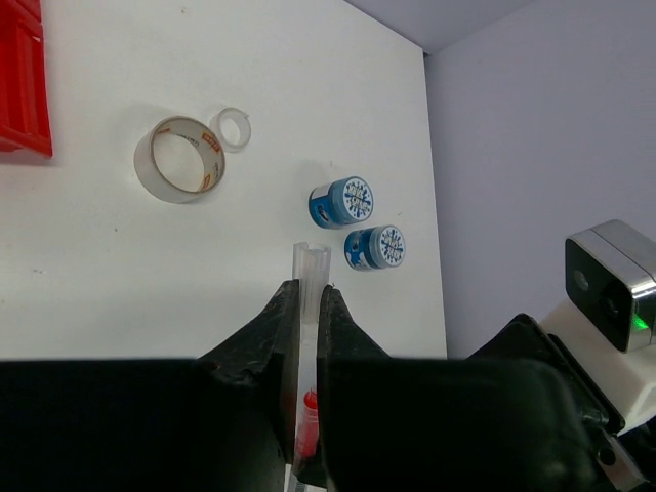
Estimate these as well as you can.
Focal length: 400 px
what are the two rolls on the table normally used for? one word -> sticking
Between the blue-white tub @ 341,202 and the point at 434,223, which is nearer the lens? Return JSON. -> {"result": "blue-white tub @ 341,202"}
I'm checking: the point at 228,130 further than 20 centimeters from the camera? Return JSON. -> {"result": true}
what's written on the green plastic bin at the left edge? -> The bin is red, no writing visible
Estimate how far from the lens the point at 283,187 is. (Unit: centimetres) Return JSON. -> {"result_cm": 56}
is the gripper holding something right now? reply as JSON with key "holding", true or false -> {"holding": true}
